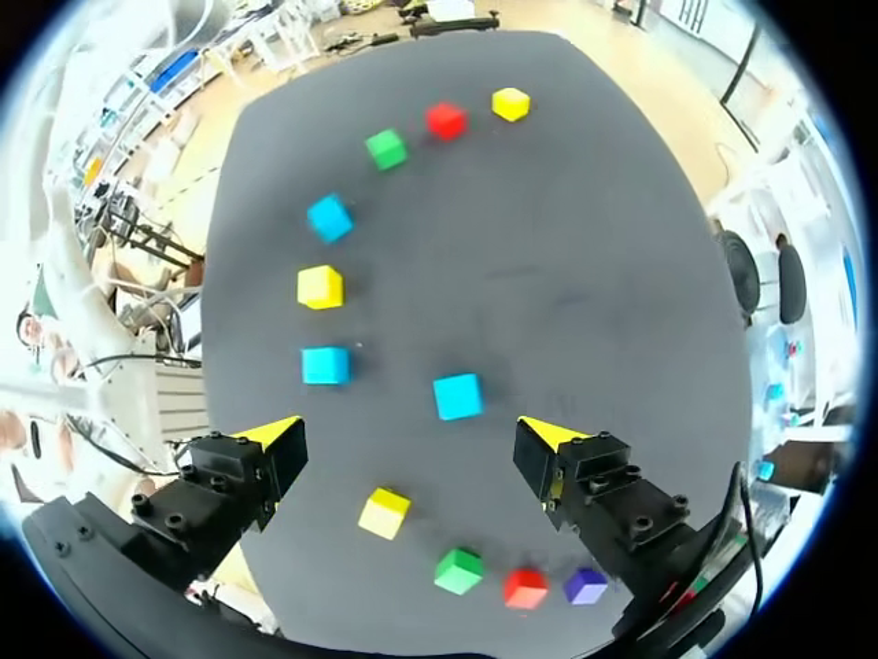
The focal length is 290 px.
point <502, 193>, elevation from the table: 0 mm
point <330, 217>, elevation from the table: 29 mm
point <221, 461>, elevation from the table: 189 mm
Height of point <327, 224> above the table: 27 mm
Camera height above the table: 245 mm
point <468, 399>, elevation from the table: 30 mm
